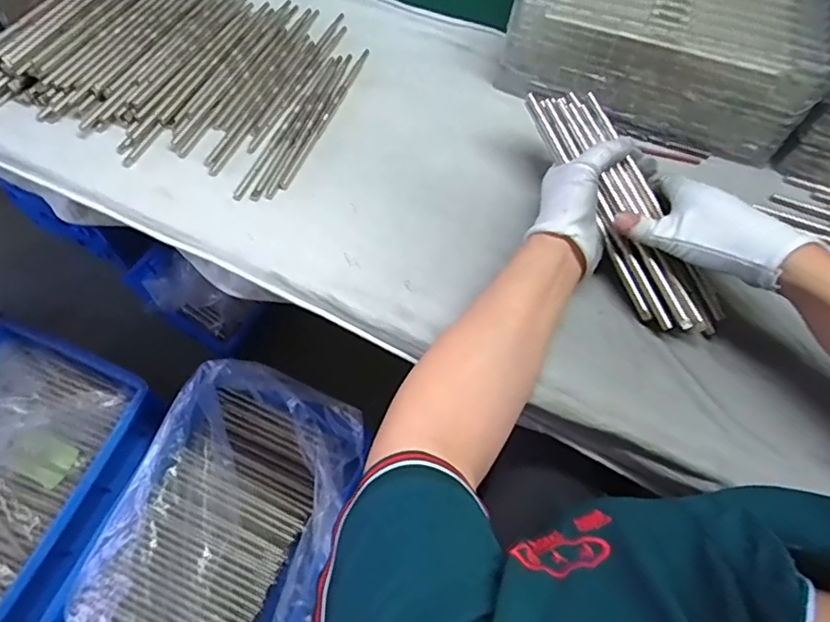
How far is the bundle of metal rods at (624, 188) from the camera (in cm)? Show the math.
Edges: (559, 95), (703, 336)
Real size ≈ 23.4 cm
Apparent size = sqrt((703 - 559)^2 + (336 - 95)^2) = 281 px
Focal length ≈ 550 px
Depth = focal length * real size / apparent size = 550 * 23.4 / 281 = 45.8 cm
